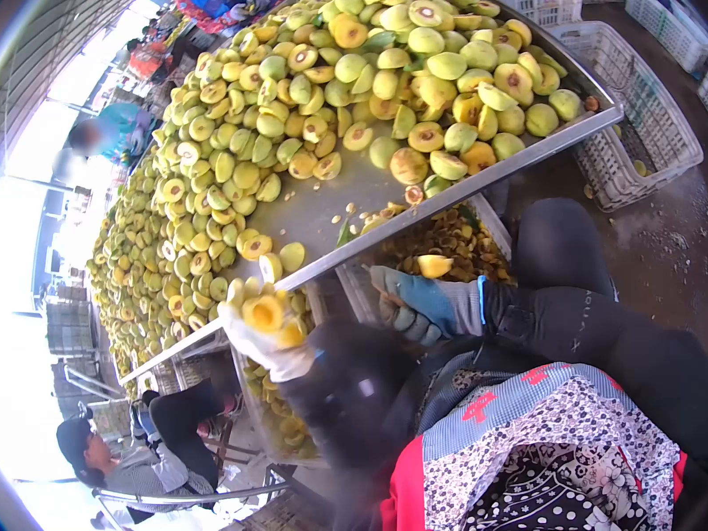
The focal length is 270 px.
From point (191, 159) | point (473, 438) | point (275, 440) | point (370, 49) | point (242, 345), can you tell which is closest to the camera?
point (473, 438)

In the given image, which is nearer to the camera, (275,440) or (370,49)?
(370,49)

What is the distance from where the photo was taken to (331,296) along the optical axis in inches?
28.80

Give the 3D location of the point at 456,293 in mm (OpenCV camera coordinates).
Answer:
(114, 31, 286)

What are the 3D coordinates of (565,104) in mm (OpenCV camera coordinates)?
(334, -256, 274)

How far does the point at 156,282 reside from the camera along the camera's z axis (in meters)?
0.735

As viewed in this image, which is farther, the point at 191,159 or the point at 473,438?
the point at 191,159

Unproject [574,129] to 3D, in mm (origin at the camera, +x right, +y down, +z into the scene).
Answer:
(309, -192, 253)

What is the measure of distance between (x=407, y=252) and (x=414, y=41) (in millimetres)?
460

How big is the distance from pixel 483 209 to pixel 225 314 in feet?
1.596

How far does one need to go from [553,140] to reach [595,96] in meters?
0.185

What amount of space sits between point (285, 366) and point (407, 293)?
178mm

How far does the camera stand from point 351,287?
607 mm

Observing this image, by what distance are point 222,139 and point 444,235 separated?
54.8cm

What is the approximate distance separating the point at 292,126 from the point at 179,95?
0.399m

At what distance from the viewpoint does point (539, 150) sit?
28.6 centimetres

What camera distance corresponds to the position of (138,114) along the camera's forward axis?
1054 mm

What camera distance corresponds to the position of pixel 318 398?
1.062 feet

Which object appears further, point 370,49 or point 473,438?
point 370,49

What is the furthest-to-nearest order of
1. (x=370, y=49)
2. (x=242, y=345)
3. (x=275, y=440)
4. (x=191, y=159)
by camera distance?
(x=275, y=440) > (x=191, y=159) > (x=370, y=49) > (x=242, y=345)

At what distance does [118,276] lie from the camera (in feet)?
2.431

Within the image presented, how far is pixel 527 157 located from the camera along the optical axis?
0.294 meters

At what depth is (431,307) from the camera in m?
0.299
